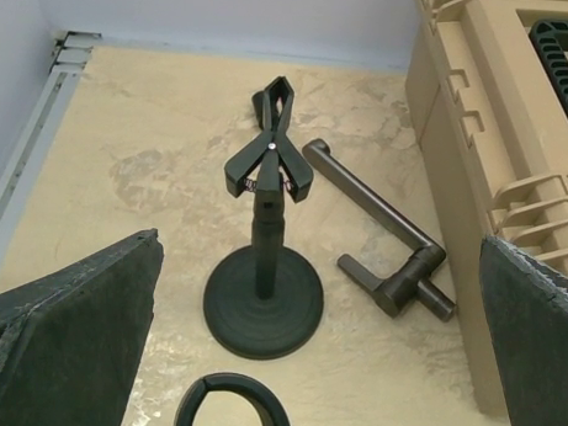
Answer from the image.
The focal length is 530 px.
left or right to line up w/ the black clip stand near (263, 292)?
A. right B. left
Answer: B.
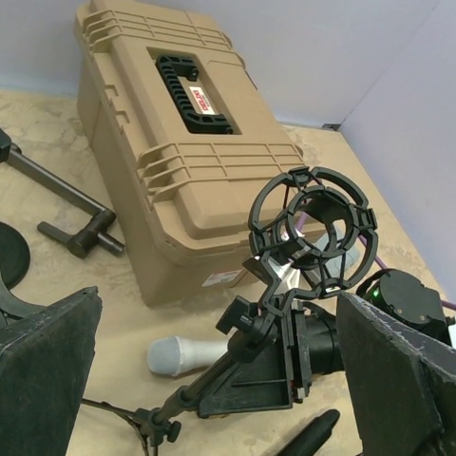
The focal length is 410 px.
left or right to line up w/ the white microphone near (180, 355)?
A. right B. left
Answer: B.
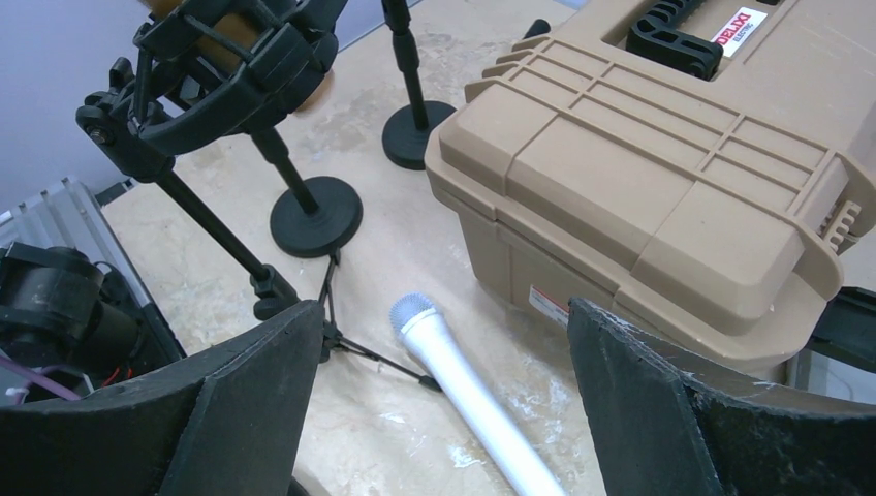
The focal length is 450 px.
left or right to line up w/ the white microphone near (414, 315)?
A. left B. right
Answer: A.
